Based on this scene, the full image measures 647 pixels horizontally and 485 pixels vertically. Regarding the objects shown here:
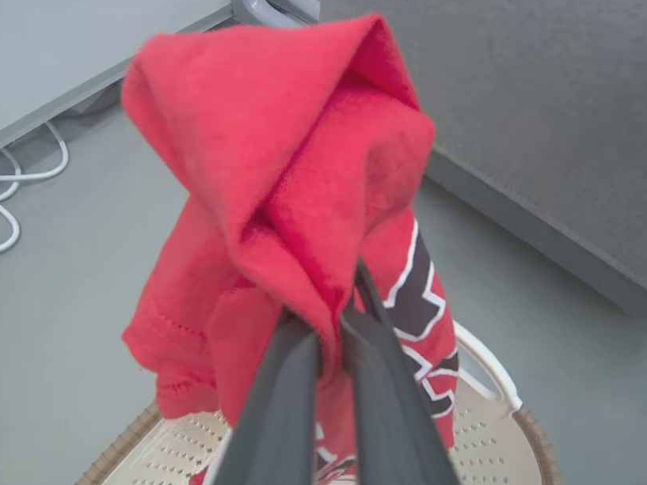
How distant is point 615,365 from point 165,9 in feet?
2.364

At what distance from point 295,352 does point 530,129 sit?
0.322 m

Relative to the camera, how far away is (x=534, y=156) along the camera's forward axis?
32.7 cm

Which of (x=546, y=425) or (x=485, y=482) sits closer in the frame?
(x=485, y=482)

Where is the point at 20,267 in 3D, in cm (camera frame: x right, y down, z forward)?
(-35.6, 2.9, 46.5)

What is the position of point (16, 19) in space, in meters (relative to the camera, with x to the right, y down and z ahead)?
(-0.328, -0.239, 0.410)

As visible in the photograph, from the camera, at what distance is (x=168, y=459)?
11.38 inches

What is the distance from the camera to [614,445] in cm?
36.8

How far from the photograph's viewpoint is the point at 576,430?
14.82 inches

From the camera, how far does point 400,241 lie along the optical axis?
0.105 m

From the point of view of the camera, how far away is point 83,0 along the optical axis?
0.448m

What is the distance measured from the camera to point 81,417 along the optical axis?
0.387m

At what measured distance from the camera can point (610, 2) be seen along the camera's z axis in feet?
0.757

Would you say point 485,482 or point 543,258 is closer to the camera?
point 485,482

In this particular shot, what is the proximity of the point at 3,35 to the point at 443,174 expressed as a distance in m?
0.499

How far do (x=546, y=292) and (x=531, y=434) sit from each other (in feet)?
0.849

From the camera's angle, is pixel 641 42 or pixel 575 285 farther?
pixel 575 285
